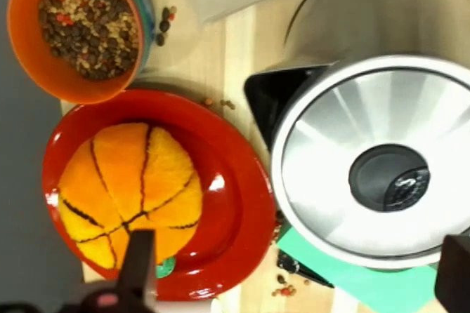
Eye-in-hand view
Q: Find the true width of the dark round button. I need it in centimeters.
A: 3.7 centimetres
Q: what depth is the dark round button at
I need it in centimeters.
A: 25.3 centimetres
